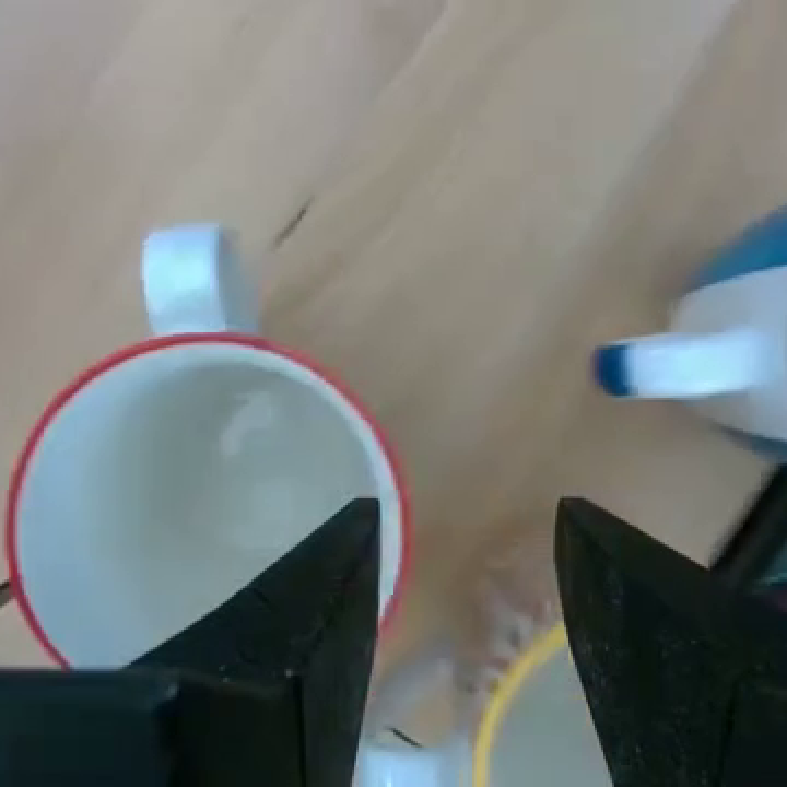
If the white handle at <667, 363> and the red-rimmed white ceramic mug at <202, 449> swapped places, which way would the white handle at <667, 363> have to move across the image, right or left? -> Left.
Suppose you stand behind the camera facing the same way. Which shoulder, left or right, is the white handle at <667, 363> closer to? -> Right.
